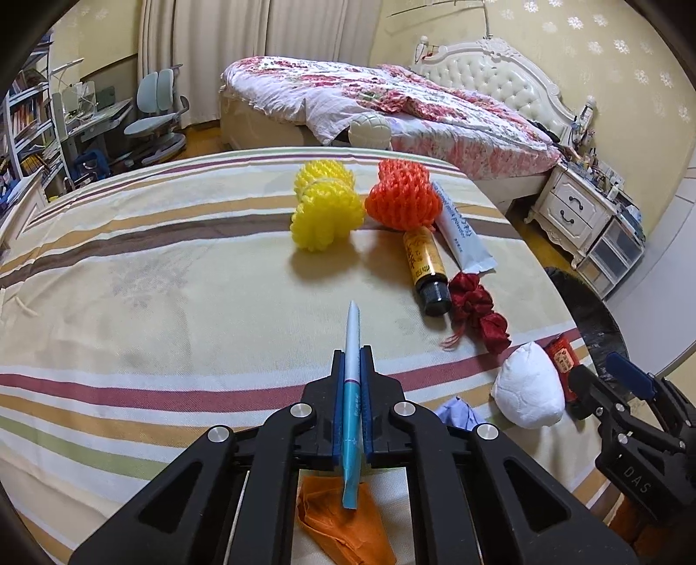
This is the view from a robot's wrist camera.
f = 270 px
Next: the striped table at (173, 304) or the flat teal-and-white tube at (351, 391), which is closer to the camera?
flat teal-and-white tube

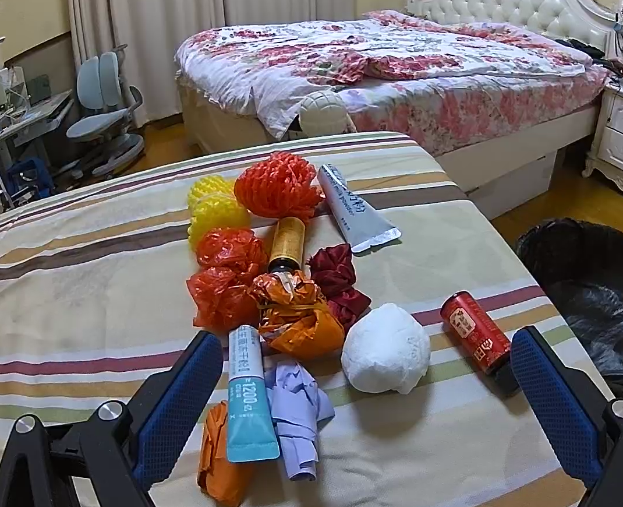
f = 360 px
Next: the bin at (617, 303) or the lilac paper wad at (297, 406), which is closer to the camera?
lilac paper wad

